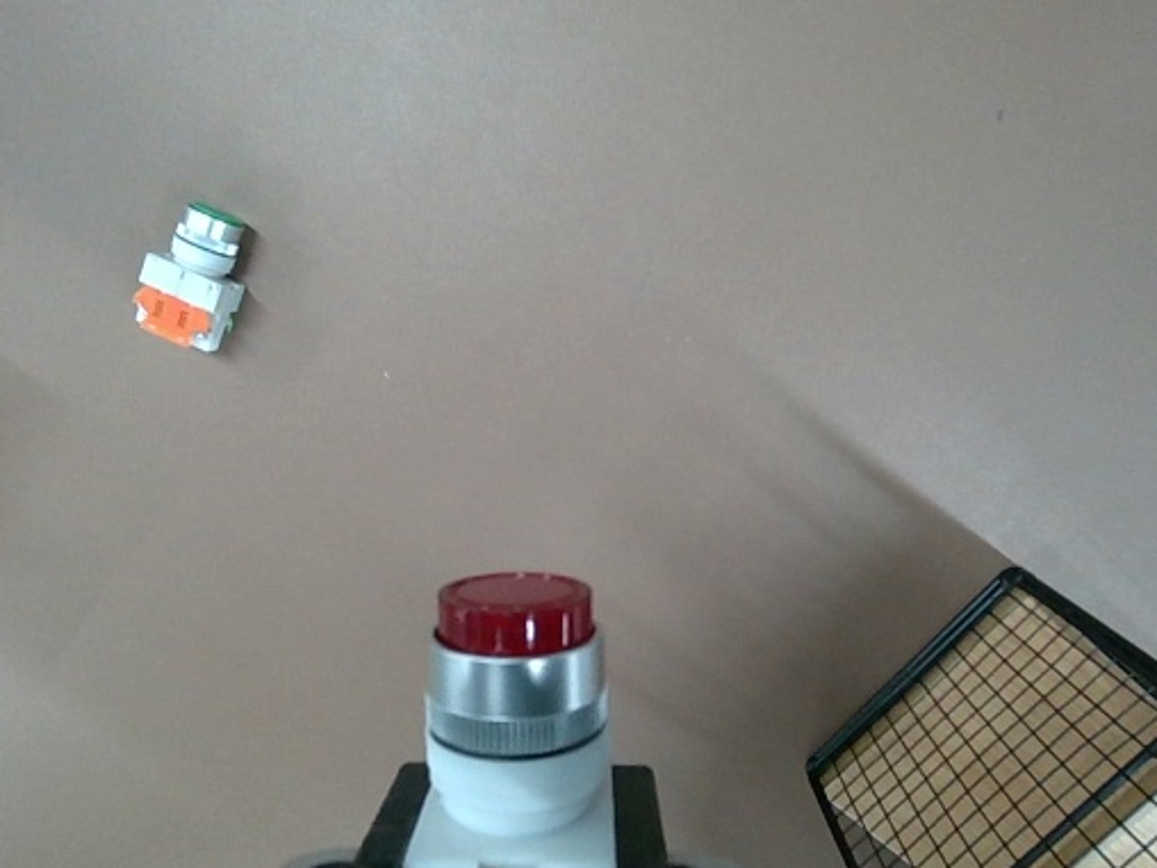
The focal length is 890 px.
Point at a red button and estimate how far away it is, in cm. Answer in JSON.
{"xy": [518, 616], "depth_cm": 12.8}
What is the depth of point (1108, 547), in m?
0.454
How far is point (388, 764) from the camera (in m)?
0.497
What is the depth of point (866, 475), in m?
0.448
